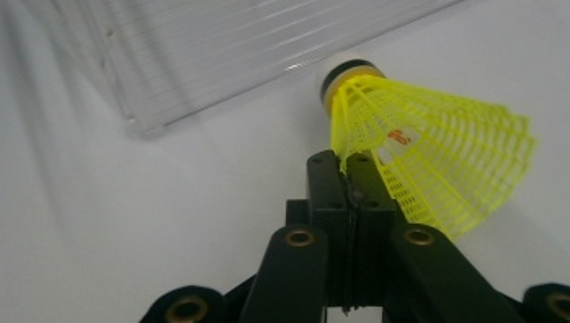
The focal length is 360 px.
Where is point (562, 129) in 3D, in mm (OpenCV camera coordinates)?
(128, -15, 155)

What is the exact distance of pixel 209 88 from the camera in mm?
171

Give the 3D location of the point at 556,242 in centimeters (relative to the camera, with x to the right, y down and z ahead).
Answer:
(10.6, 3.2, 13.2)

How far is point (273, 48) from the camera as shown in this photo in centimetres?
18.2

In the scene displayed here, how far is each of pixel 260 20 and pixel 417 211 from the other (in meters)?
0.131

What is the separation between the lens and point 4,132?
16.4 centimetres

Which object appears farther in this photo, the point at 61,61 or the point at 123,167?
the point at 61,61

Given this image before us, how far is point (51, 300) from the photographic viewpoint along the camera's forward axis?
13.1 centimetres

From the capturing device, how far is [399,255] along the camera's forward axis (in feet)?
0.210

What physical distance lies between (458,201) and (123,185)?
5.28 inches

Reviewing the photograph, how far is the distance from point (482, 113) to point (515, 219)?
1.78 inches

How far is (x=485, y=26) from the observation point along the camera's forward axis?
7.32 inches

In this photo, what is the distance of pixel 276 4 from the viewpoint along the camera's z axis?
0.647ft

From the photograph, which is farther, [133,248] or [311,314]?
[133,248]

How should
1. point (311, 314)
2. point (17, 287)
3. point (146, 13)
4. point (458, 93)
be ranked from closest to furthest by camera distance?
point (311, 314) → point (17, 287) → point (458, 93) → point (146, 13)

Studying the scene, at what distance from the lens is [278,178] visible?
0.490 feet

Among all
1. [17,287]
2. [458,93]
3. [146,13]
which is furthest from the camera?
[146,13]

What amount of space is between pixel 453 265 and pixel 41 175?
161 mm

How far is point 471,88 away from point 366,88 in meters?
0.090

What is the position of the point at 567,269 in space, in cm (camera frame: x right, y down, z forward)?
(10.7, 4.1, 12.7)

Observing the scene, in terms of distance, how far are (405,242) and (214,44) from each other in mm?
152

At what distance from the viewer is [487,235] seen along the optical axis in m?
0.135
